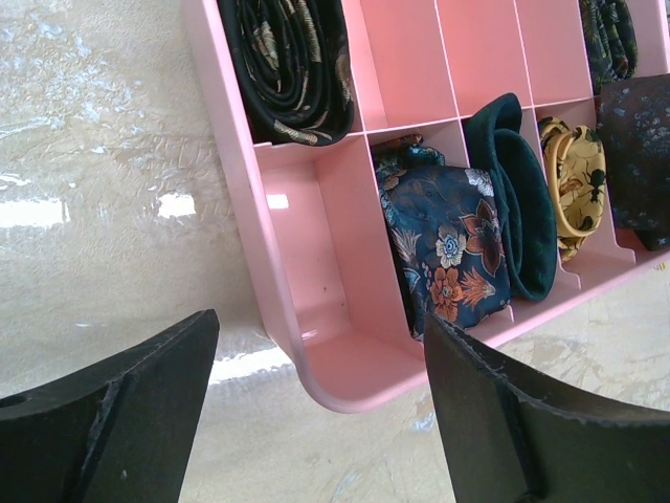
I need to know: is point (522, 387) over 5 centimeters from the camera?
Yes
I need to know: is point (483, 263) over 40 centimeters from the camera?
No
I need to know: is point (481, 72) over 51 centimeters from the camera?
No
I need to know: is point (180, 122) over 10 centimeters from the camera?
Yes
